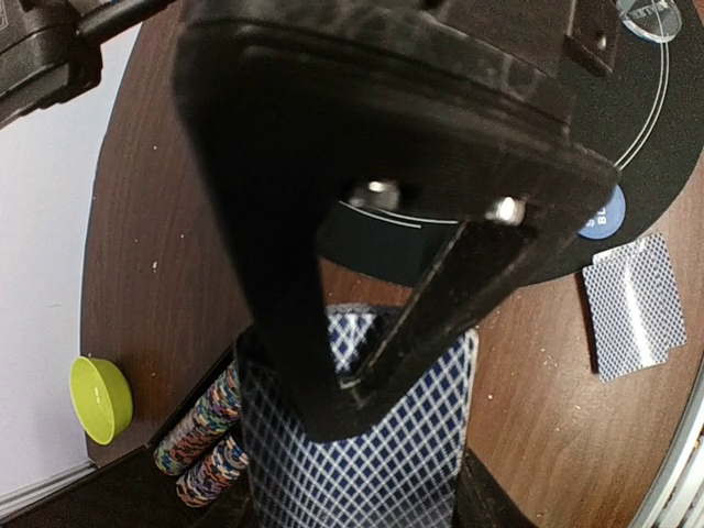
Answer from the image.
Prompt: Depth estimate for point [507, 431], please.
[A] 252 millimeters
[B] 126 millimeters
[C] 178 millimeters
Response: A

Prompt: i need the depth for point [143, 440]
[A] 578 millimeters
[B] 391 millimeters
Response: B

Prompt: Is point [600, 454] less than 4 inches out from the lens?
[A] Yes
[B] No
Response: B

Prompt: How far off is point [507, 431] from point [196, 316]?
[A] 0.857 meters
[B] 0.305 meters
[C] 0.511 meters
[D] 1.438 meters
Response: B

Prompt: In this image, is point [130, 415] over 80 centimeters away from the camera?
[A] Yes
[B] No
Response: B

